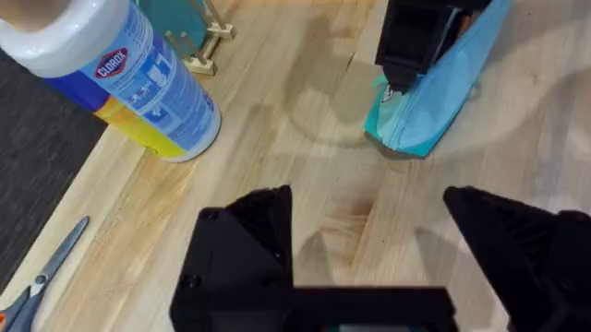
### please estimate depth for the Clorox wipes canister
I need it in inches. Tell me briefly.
11.1 inches or so.

